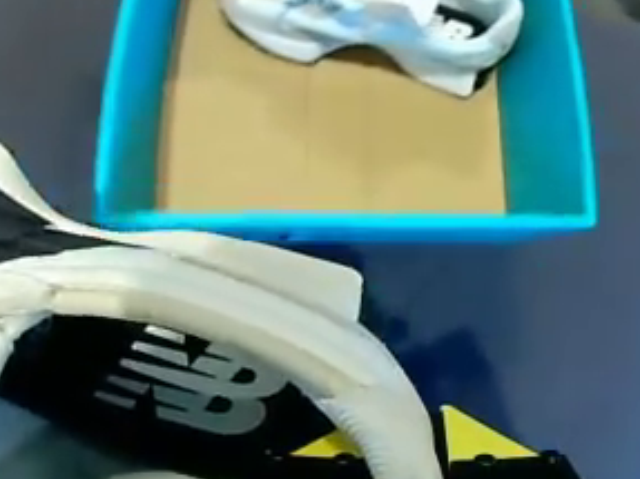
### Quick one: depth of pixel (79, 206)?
approximately 41.5 cm

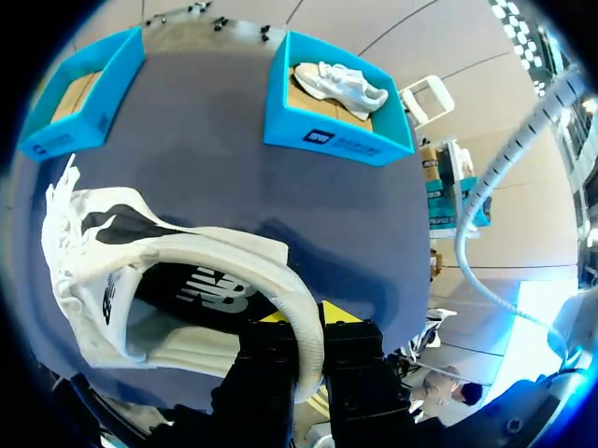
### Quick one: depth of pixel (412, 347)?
approximately 109.8 cm

